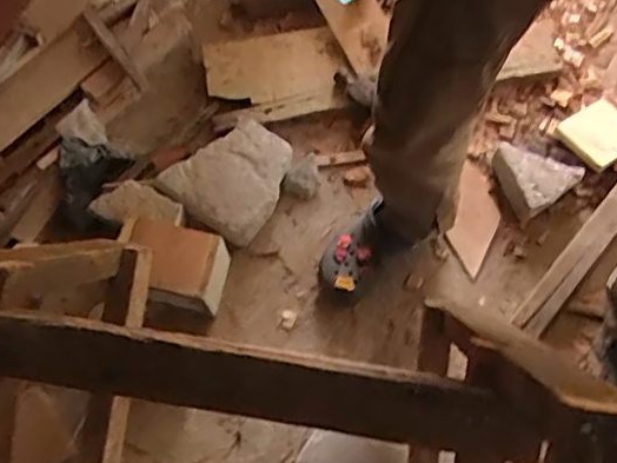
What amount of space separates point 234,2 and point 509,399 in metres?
1.06

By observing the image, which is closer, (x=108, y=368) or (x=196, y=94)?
(x=108, y=368)

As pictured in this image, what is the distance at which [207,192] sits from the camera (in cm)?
115.8

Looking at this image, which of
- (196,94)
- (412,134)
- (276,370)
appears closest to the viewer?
(276,370)

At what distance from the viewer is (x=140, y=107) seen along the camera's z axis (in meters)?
1.24

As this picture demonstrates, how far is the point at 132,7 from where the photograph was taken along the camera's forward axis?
130.4cm

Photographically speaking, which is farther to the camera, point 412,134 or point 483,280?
point 483,280

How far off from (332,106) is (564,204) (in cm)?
44.3

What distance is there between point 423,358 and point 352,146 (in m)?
0.47

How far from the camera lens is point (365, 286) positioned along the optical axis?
1.13 metres

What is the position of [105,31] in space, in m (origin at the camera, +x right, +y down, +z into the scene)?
(-0.369, -0.364, 1.250)

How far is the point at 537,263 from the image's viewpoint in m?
1.14

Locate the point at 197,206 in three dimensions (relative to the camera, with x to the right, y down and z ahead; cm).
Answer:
(-18.5, -4.1, 114.7)

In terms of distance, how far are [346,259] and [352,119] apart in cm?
28.0

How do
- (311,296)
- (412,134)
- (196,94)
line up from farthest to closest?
(196,94), (311,296), (412,134)

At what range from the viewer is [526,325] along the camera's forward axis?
106.9cm

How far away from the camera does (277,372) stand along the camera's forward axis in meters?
0.60

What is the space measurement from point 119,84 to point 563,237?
0.84m

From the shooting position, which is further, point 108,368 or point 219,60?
point 219,60

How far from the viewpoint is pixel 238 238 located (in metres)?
1.16

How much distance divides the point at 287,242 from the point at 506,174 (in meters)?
0.41

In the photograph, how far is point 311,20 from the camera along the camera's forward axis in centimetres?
133.2

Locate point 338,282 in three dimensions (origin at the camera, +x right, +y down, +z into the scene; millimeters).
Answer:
(49, 82, 1114)
